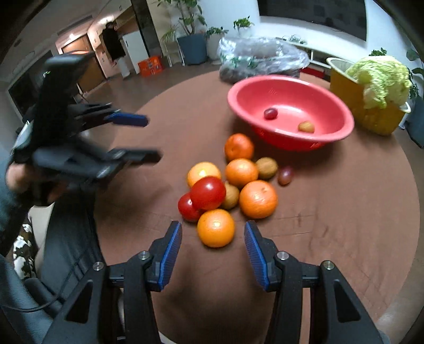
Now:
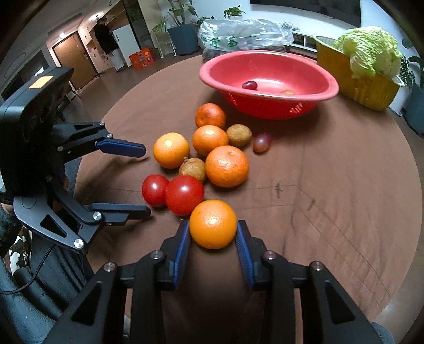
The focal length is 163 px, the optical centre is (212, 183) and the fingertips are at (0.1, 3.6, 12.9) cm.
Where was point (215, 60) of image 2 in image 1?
[240, 85]
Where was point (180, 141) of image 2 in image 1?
[214, 172]
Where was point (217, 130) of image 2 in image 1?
[250, 165]
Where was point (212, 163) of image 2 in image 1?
[248, 198]
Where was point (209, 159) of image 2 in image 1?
[244, 193]
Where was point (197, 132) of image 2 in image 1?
[231, 166]
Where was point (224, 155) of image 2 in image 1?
[258, 191]
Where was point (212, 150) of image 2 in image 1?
[246, 184]
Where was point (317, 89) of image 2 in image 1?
[334, 124]
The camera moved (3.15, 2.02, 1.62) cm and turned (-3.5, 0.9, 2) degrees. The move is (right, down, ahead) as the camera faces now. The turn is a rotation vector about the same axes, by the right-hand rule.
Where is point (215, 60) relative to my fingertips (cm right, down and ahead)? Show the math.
Same point in image 1: (240, 85)
Lens distortion: too large to triangulate
Depth: about 20.7 cm
Right of the camera: about 0.5 cm
Down from the camera: about -19.9 cm
Offset = (right, down, depth) - fingertips = (0.5, -19.9, 20.7) - (0.1, 3.6, 12.9) = (0.4, -23.5, 7.8) cm
Would closing now pinch that exact spot? no
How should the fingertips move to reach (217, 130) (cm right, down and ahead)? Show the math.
Same point in image 1: (250, 165)
Lens distortion: small
Without the rotation = (250, 165) rotated by (3.5, -0.9, -2) degrees = (247, 154)
Disparity in x = 247 - 217 = 30 px
Pixels from centre = 247 - 212 = 35 px
Depth = (focal length * move right - pixels from centre * move ahead) / disparity = (163 * 3.15 - 35 * 1.62) / 30 = (513.45 - 56.7) / 30 = 456.75 / 30 = 15.2 cm
Right of the camera: about 0.5 cm
Down from the camera: about -5.1 cm
Offset = (right, down, depth) - fingertips = (0.5, -5.1, 15.2) - (0.1, 3.6, 12.9) = (0.4, -8.7, 2.3) cm
Would closing now pinch that exact spot? no
